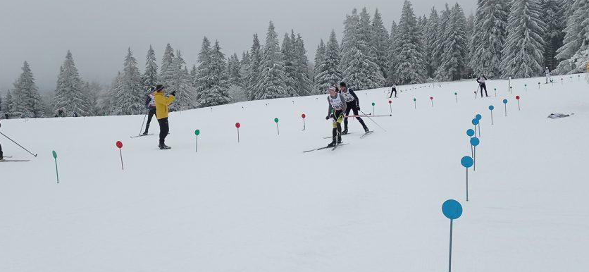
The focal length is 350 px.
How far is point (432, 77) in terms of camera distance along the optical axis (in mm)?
65979

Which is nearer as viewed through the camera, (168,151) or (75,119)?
(168,151)

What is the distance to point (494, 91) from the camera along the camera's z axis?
90.0 feet

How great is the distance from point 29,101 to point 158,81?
81.7 feet

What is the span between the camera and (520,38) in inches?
1880

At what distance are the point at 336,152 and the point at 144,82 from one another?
5545 centimetres

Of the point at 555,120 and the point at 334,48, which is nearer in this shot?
the point at 555,120

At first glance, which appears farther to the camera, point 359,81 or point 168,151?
point 359,81

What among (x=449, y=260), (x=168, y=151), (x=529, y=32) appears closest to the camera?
(x=449, y=260)

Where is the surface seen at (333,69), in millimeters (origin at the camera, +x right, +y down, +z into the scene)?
(6565, -11244, 58998)

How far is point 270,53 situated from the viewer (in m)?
56.7

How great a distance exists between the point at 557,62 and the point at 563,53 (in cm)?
1437

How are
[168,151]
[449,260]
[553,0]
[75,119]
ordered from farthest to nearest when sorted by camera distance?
1. [553,0]
2. [75,119]
3. [168,151]
4. [449,260]

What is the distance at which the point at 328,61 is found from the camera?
59.0 m

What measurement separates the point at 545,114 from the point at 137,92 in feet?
190

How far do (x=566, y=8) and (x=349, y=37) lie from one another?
32.2 metres

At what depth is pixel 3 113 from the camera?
220ft

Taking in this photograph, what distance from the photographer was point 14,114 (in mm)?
61756

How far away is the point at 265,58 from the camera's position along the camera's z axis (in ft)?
190

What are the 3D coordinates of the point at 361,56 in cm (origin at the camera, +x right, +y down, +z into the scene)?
(1042, -1257, 5493)

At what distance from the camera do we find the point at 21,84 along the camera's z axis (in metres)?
62.0

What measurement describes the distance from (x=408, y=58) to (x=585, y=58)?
152ft

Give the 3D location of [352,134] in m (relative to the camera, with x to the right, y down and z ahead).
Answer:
(2.34, -0.08, 14.20)
